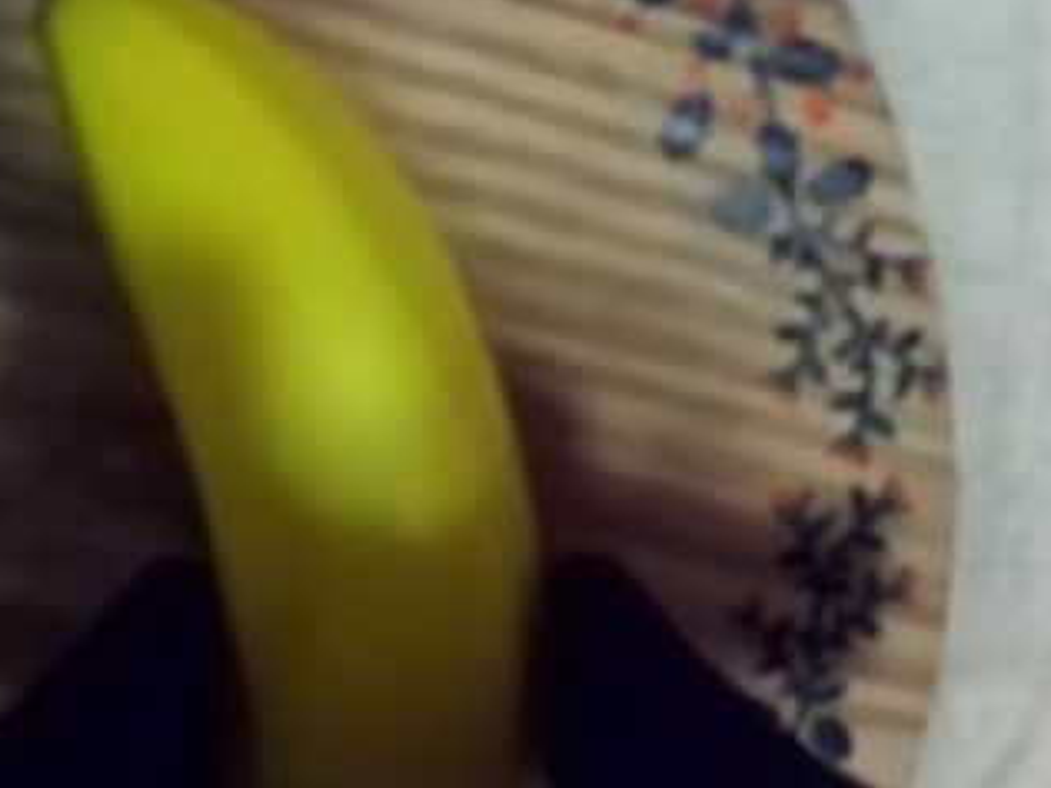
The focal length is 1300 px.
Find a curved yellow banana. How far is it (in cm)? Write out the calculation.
Location: (291, 280)
Edge pixels: (191, 453), (498, 390)
Size in pixels = √((498 − 191)² + (453 − 390)²) = 313 px
Physical size ≈ 2.9 cm
Depth = focal length × physical size ÷ size in pixels = 1300 × 2.9 ÷ 313 = 12.0 cm
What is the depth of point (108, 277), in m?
0.129
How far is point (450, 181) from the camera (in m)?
0.128
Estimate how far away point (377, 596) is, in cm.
11.4
